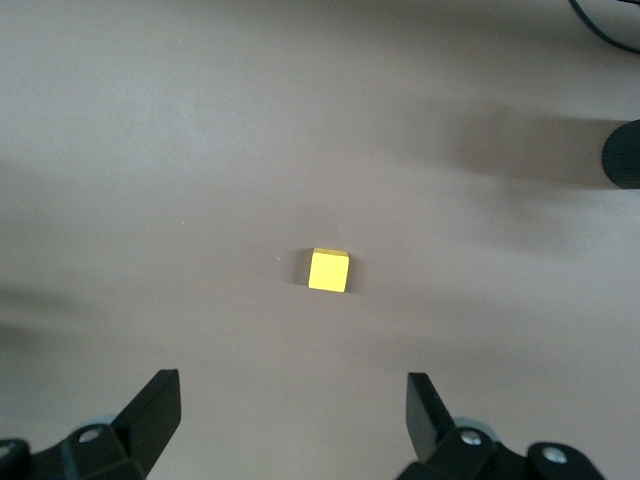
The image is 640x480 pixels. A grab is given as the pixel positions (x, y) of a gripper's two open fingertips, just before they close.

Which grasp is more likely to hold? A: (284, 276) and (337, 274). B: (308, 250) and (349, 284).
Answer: B

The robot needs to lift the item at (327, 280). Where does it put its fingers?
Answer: [[304, 264], [353, 270]]

